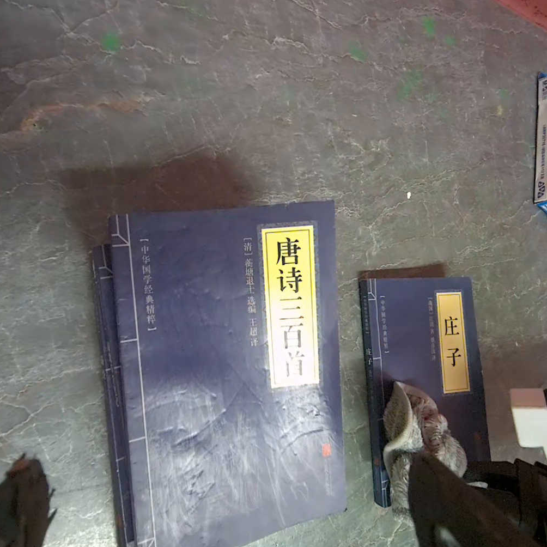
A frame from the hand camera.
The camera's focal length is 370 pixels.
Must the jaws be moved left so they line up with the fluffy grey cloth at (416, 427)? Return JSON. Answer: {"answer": false}
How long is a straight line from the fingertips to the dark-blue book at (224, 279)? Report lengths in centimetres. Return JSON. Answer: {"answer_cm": 12.8}
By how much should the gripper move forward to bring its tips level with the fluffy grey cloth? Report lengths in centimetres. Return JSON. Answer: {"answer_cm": 14.7}
